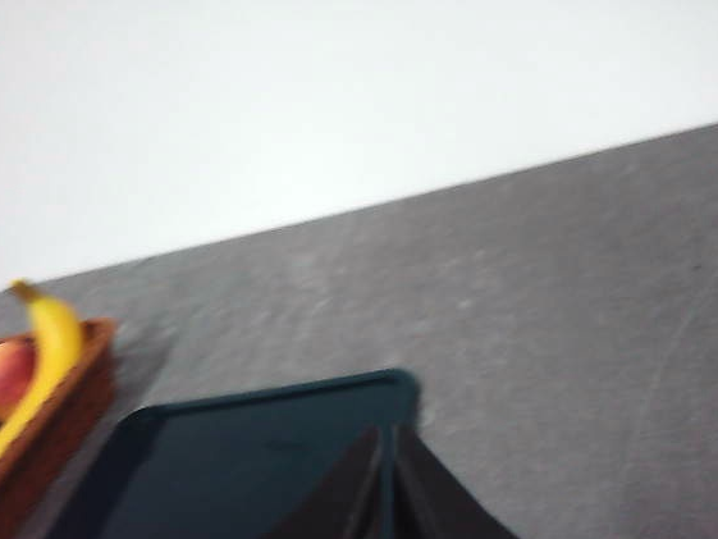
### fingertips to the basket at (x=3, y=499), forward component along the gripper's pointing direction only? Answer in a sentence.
In the pointing direction, the distance still to close between the jaws and the basket at (x=3, y=499) is 9.4 in.

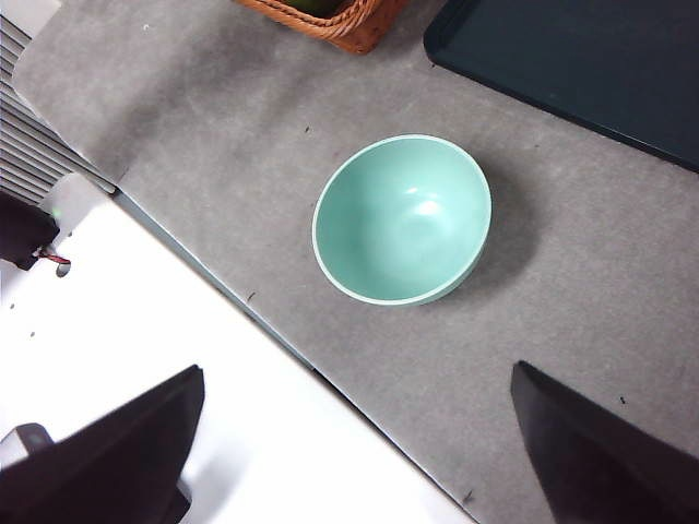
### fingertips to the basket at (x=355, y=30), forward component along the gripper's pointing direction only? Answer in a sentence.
In the pointing direction, the distance still to close between the jaws and the basket at (x=355, y=30) is 13.5 in.

